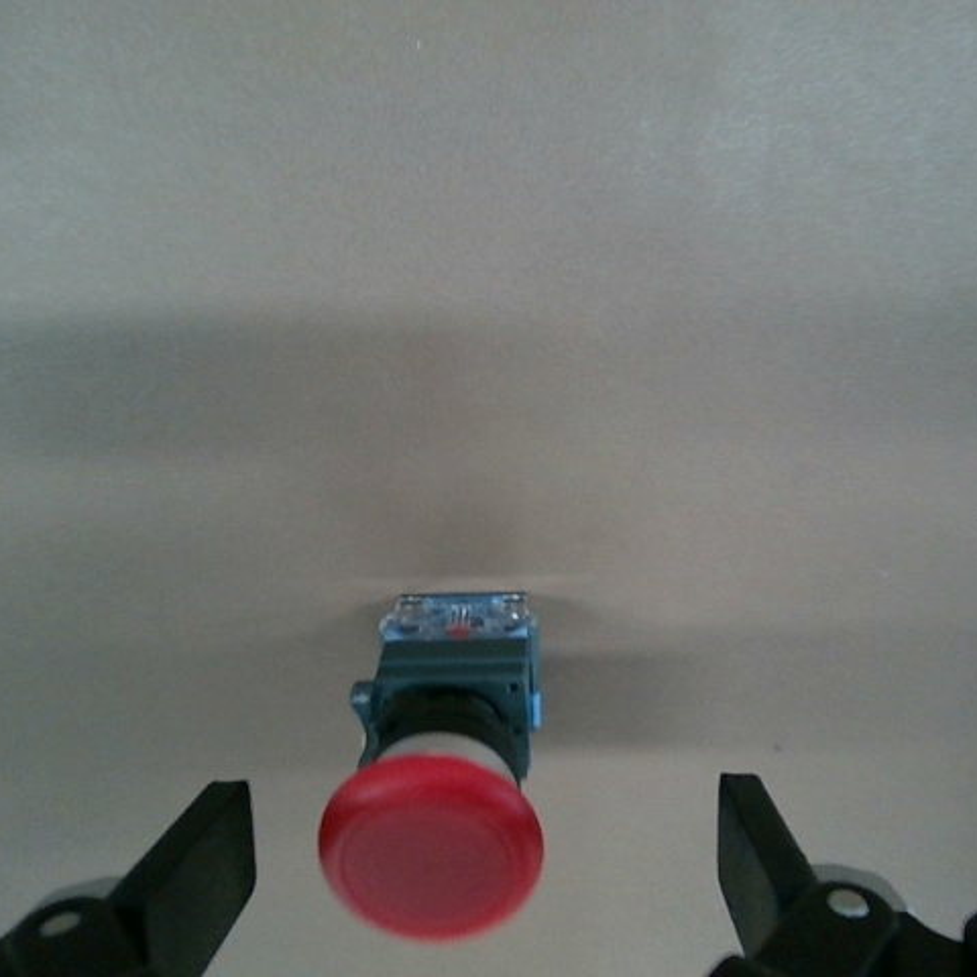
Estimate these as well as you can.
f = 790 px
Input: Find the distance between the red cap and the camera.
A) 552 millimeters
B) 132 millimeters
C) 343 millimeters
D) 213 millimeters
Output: B
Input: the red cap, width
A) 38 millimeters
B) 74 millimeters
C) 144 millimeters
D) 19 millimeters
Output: A
